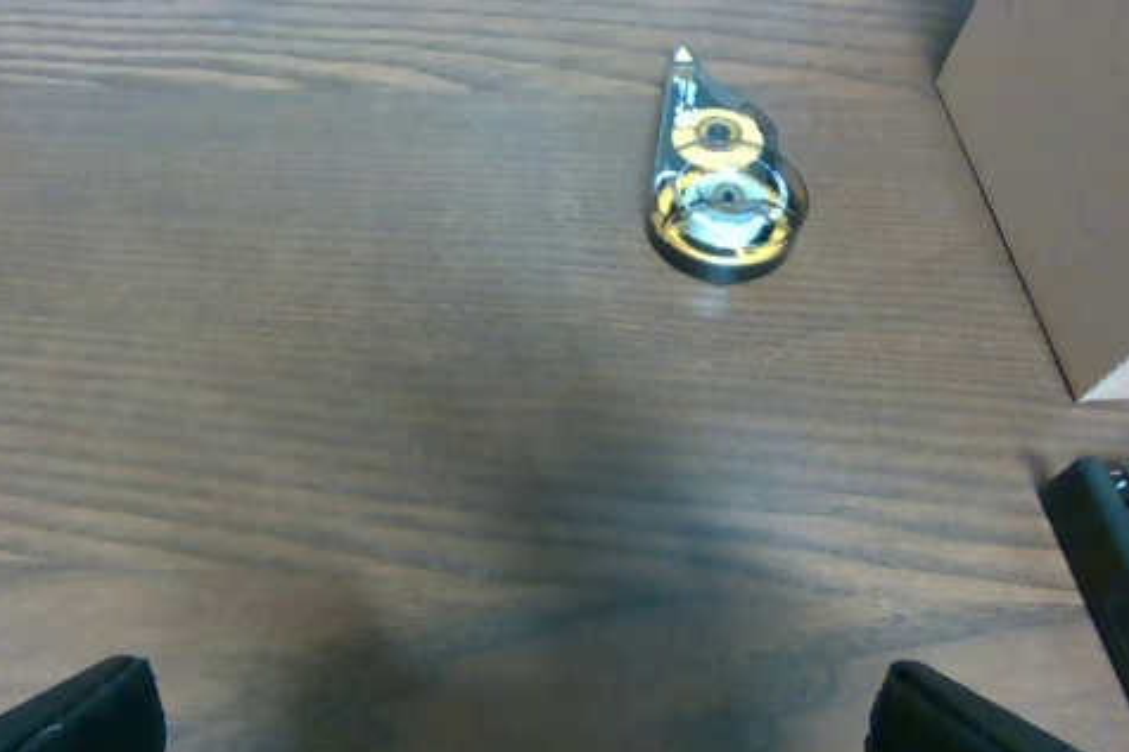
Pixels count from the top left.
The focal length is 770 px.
Can I get the width of the tape roller located at (726, 205) in millimetres? Answer: 46 millimeters
At what distance from the camera does the tape roller located at (726, 205) appear in millimetres? Answer: 228 millimeters
